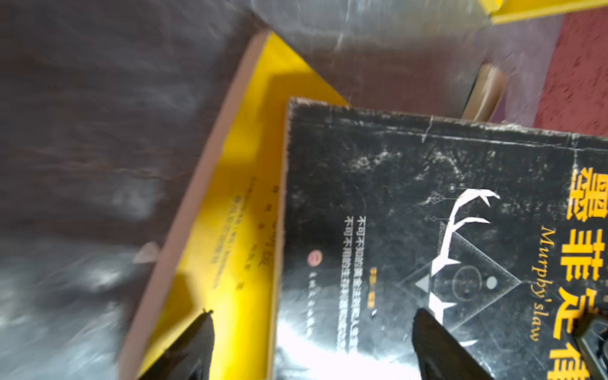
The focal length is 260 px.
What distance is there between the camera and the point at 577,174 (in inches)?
5.24

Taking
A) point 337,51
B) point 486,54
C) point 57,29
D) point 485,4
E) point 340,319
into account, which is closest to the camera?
point 57,29

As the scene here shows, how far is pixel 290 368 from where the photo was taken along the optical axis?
11.1cm

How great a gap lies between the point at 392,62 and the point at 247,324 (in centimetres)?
17.3

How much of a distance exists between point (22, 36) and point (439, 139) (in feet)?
0.492

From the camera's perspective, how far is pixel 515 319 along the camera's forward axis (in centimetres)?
13.3

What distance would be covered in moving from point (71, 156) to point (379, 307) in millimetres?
128

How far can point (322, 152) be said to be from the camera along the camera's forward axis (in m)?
0.105

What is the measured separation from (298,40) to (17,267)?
0.133 m

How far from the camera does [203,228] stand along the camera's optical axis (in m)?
0.100

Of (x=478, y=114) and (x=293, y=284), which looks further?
(x=478, y=114)

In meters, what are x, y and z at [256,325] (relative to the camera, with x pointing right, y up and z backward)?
(-0.022, -0.060, -0.127)

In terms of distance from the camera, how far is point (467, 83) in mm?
253

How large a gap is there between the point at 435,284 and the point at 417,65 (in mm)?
152

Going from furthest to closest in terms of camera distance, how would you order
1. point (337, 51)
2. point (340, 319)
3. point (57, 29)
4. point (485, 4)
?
point (485, 4)
point (337, 51)
point (340, 319)
point (57, 29)

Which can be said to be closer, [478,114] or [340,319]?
[340,319]

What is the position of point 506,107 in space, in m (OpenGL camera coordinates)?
(0.284, 0.108, -0.345)

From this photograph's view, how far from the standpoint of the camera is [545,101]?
50.4 cm

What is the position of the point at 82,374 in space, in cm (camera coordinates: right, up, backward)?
(-8.4, -6.5, -10.4)

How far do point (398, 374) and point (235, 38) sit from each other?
0.519 feet

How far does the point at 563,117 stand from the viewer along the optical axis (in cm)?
48.3

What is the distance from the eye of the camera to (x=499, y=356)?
133mm

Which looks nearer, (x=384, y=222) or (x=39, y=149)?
(x=39, y=149)
